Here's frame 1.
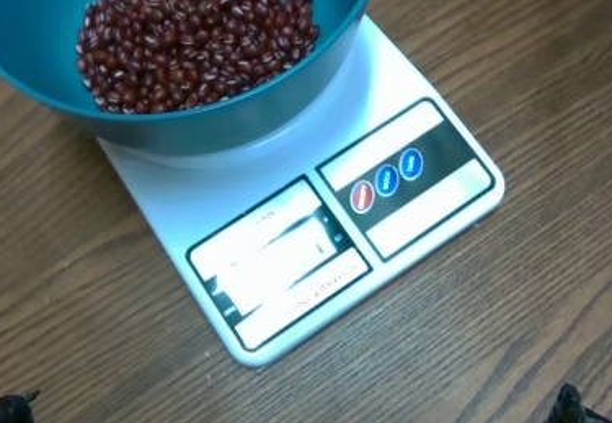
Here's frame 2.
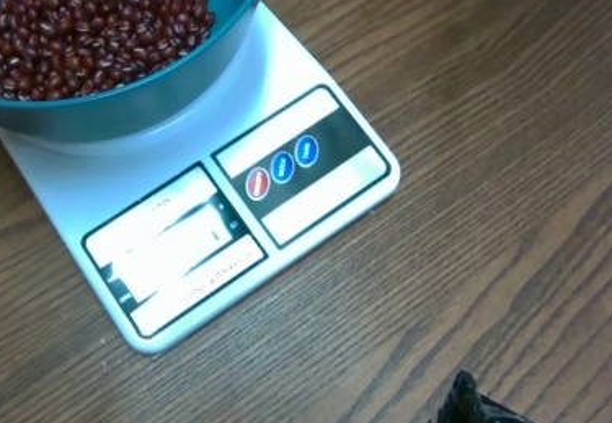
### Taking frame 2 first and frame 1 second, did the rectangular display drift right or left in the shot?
right

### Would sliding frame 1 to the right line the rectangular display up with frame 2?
no

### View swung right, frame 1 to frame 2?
yes

